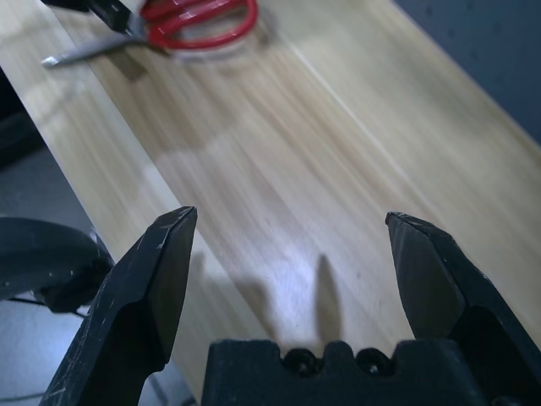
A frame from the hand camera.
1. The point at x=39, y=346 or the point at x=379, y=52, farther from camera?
point at x=39, y=346
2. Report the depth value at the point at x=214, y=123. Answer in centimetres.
23.8
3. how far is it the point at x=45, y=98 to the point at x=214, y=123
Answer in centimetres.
12.6
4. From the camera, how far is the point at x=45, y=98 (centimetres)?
24.3
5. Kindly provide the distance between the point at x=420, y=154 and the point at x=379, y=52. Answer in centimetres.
8.9
